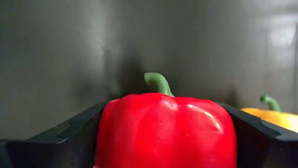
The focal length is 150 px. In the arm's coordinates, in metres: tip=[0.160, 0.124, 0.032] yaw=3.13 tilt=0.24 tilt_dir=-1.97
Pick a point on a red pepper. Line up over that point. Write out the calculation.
Red pepper: pixel (166, 128)
Going straight down, the gripper lands at: (164, 110)
Offset right in the picture ≈ -0.007 m
Offset up in the picture ≈ 0.005 m, ignoring height (the point only appears below the landing spot because of the viewpoint)
Picture right, in the arm's axes = (cos(yaw), sin(yaw)) = (cos(3.13), sin(3.13)) = (-1.000, 0.012)
Picture up, in the arm's axes = (-sin(yaw), cos(yaw)) = (-0.012, -1.000)
Move = offset right × picture right + offset up × picture up = -0.007 × (-1.000, 0.012) + 0.005 × (-0.012, -1.000) = (0.007, -0.005) m
Goal = tip + move = (0.160, 0.124) + (0.007, -0.005) = (0.167, 0.119) m
Distance to move = √(0.007² + (-0.005)²) = 0.009 m
Lined up before moving (within 0.02 m)? 0.009 < 0.02, so yes
